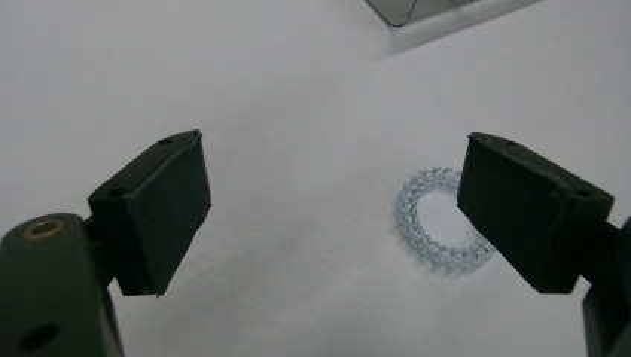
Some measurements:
camera to pixel 581,339 distance pls
Tell me briefly. The range from the camera to pixel 581,339 is 0.141 meters.
What's the z-distance of pixel 386,267 from the camera? Tell me briefly. From the viewpoint of this photo, pixel 386,267 is 0.146 meters away.
is pixel 512,153 more distant from the lens than pixel 146,305
True or false? False
Guess how far pixel 113,139 is from the lens. Tell me briefly. The depth of pixel 113,139 is 0.162 meters.
What's the spatial distance between pixel 350,314 and pixel 512,153? Tell me briefly. The real-world distance between pixel 350,314 and pixel 512,153 is approximately 0.090 meters.
Length of the straight line joining pixel 581,339 and pixel 386,267? Tell me briefly. As the crow flies, pixel 581,339 to pixel 386,267 is 0.090 meters.
what depth is pixel 350,314 at
Tell me briefly. Along the camera's viewing axis, pixel 350,314 is 0.136 meters out.
dist pixel 146,305 to pixel 6,183? Tell me briefly. The distance separating pixel 146,305 and pixel 6,183 is roughly 0.089 meters.
